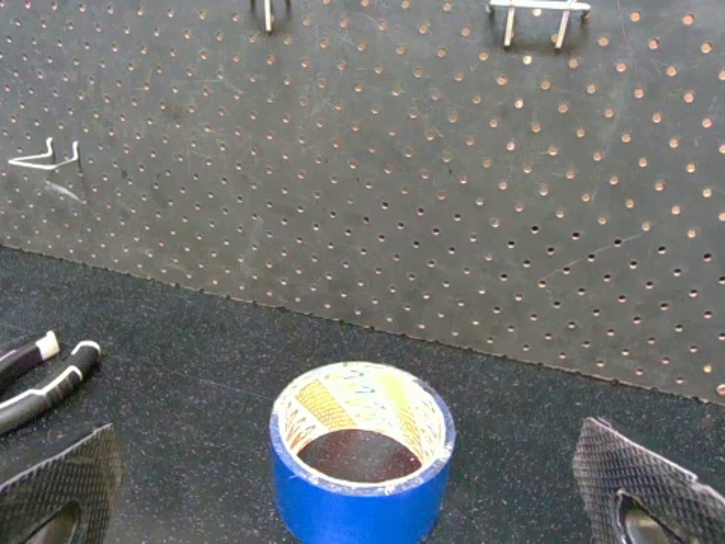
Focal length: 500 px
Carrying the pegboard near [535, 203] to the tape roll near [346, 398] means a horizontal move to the left in the frame.
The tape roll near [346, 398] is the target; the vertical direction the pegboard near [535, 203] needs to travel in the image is down.
